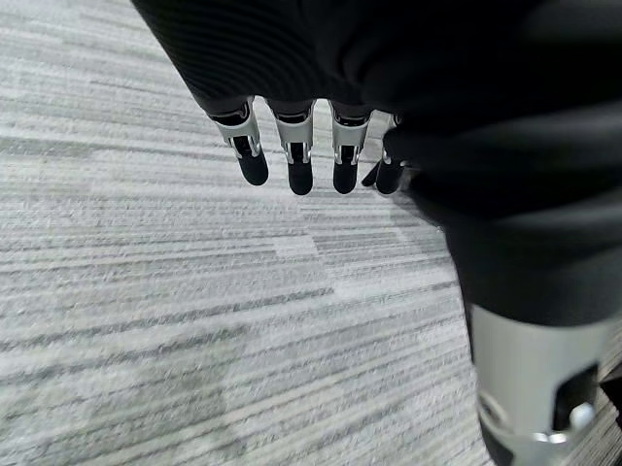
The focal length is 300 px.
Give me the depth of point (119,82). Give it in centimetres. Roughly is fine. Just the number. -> 54
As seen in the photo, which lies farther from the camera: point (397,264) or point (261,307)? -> point (397,264)
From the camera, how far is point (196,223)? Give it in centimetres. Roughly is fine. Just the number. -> 43
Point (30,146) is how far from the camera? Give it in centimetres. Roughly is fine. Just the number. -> 40
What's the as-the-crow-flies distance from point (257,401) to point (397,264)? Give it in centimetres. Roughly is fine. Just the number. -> 33
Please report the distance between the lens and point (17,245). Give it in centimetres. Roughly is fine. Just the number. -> 32
